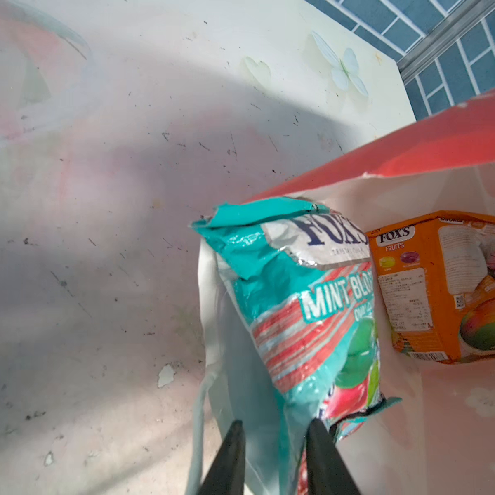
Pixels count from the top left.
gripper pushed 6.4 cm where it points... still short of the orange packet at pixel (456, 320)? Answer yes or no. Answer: yes
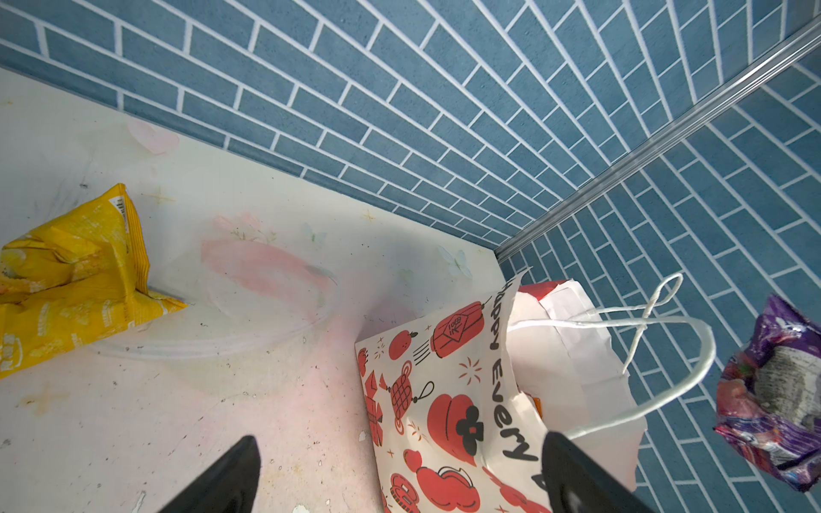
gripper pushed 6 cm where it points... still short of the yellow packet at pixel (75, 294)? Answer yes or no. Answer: yes
